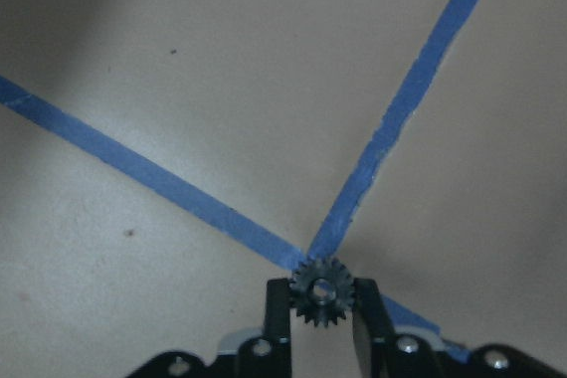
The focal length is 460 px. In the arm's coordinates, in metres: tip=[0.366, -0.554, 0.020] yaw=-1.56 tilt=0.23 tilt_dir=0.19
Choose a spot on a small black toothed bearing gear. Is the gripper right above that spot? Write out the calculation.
Small black toothed bearing gear: pixel (320, 283)
Spot straight below the gripper: (320, 308)
Error right in the image ≈ 0.000 m
Error up in the image ≈ 0.011 m
Image right, in the arm's axes = (cos(yaw), sin(yaw)) = (cos(-1.56), sin(-1.56)) = (0.011, -1.000)
Image up, in the arm's axes = (-sin(yaw), cos(yaw)) = (1.000, 0.011)
Move = error right * image right + error up * image up = 0.000 * (0.011, -1.000) + 0.011 * (1.000, 0.011) = (0.011, 0.000) m
New position = tip + move = (0.366, -0.554) + (0.011, 0.000) = (0.377, -0.554) m
Distance to move = sqrt(0.011^2 + 0.000^2) = 0.011 m
Lined up (within 0.02 m)? 0.011 < 0.02, so yes
